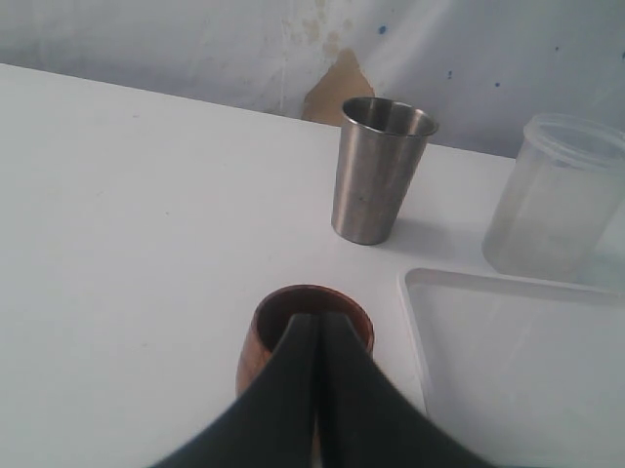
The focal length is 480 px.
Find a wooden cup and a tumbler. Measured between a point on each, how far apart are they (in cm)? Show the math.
Wooden cup: pixel (273, 307), depth ~ 28.0 cm
Tumbler: pixel (379, 171), depth ~ 41.8 cm
Difference across the image ~ 12.3 cm
Depth difference = 41.8 - 28.0 = 13.8 cm
Total distance = sqrt(difference across the image**2 + depth difference**2) = sqrt(12.3**2 + 13.8**2) = 18.5 cm
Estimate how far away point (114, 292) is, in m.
0.37
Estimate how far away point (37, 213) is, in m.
0.44
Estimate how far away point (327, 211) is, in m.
0.52
